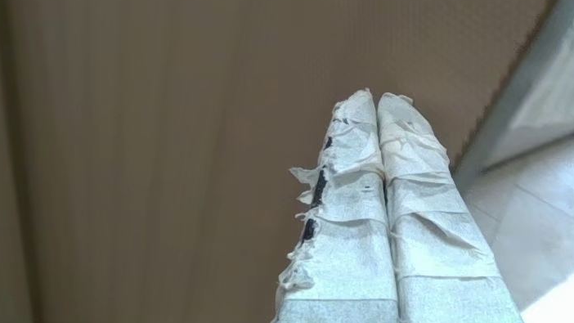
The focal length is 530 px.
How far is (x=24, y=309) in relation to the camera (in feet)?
2.411

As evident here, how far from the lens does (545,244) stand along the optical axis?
1.391 meters

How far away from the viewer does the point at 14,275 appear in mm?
674

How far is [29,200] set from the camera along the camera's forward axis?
1.960ft

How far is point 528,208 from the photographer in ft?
4.927

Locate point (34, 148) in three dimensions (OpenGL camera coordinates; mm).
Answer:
(-252, 14, -553)

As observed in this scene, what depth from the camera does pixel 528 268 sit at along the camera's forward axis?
130.0 cm

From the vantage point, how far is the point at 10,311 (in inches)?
28.22

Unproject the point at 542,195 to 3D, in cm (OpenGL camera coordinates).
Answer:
(78.6, -10.3, -157.1)

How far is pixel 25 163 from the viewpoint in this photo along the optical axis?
561mm

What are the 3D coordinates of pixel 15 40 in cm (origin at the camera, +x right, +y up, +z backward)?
(-23.0, 10.3, -46.5)

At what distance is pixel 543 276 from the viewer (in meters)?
1.293
